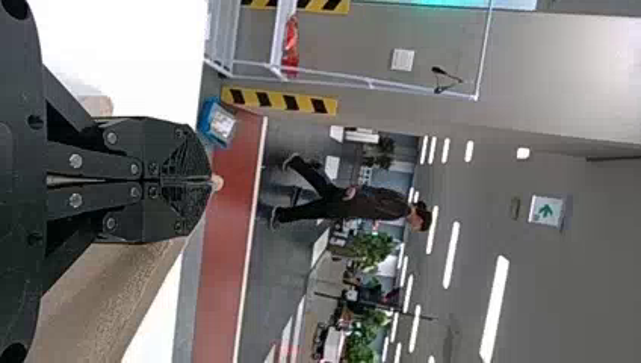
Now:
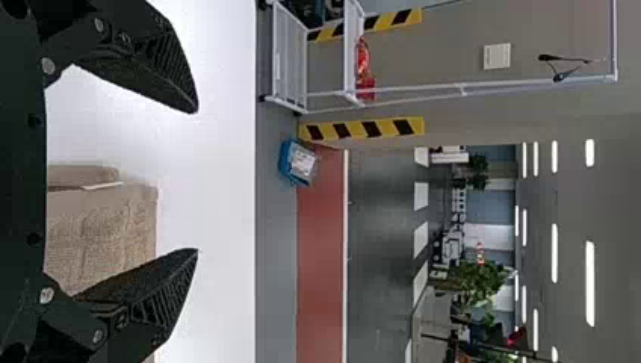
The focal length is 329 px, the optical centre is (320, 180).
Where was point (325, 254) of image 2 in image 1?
[234, 213]
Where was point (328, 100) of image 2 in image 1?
[254, 69]
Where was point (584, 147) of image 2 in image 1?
[466, 146]
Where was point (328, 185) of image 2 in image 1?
[245, 148]
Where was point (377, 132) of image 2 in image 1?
[295, 106]
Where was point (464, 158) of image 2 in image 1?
[375, 139]
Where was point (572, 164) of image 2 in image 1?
[457, 158]
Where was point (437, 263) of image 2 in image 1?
[337, 232]
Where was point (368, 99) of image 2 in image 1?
[291, 75]
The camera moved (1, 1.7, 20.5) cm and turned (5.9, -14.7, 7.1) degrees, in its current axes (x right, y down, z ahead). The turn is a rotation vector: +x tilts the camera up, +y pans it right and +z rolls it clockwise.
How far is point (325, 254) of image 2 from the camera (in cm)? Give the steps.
In image 1: (234, 213)
Lens distortion: small
With the camera's turn undone = (234, 213) rotated by (-5.9, 14.7, -7.1) degrees = (326, 251)
Parallax in y = 251 - 254 = -3 px, too small to triangulate
Depth: about 266.1 cm
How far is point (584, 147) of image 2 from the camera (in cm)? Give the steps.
In image 1: (466, 146)
Lens distortion: small
With the camera's turn undone = (466, 146) rotated by (-5.9, 14.7, -7.1) degrees = (576, 151)
Parallax in x = 576 - 584 = -8 px, too small to triangulate
Depth: about 530.5 cm
